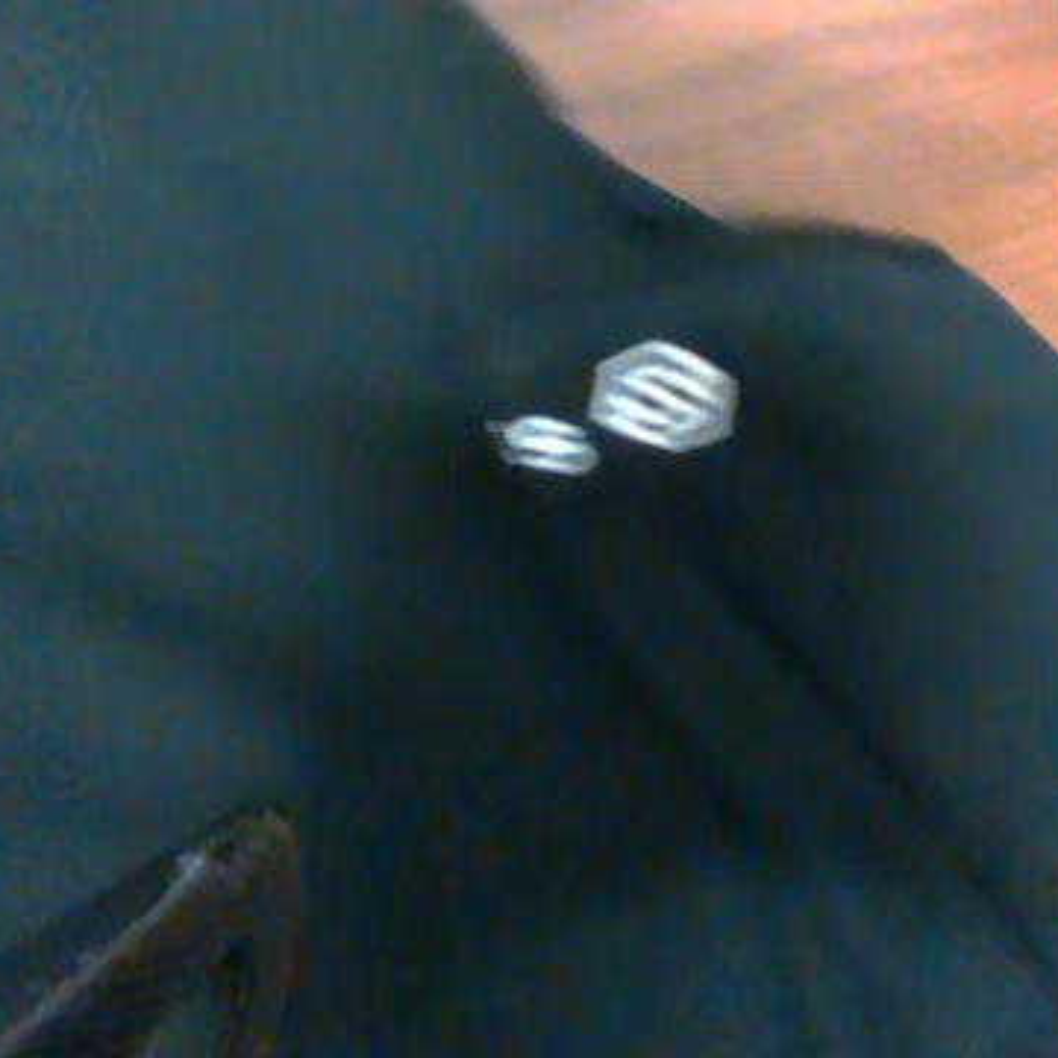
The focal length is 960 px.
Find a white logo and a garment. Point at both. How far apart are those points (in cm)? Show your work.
White logo: pixel (665, 392), depth ≈ 16.7 cm
Garment: pixel (671, 709), depth ≈ 15.8 cm
Gap in the image plane ≈ 5.4 cm
Depth gap = 16.7 - 15.8 = 0.9 cm
Straight-line distance = √(gap in the image plane² + depth gap²) = √(5.4² + 0.9²) = 5.5 cm
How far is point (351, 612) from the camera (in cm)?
15.9
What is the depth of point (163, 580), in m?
0.159
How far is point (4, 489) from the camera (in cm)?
16.1
